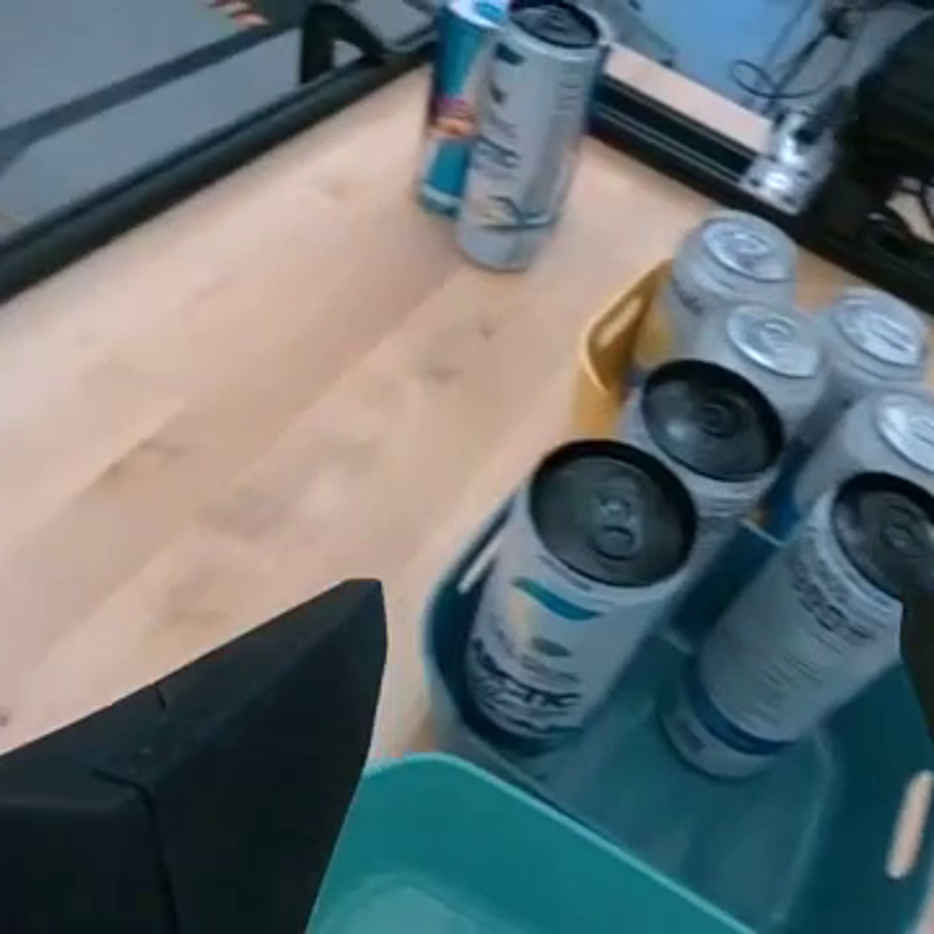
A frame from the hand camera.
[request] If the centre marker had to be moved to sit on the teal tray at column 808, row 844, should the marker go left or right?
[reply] right
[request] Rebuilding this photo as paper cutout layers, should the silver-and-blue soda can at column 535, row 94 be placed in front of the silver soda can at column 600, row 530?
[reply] no
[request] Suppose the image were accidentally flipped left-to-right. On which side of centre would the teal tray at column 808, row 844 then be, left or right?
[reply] left
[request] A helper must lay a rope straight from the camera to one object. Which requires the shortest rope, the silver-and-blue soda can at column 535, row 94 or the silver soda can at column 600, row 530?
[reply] the silver soda can
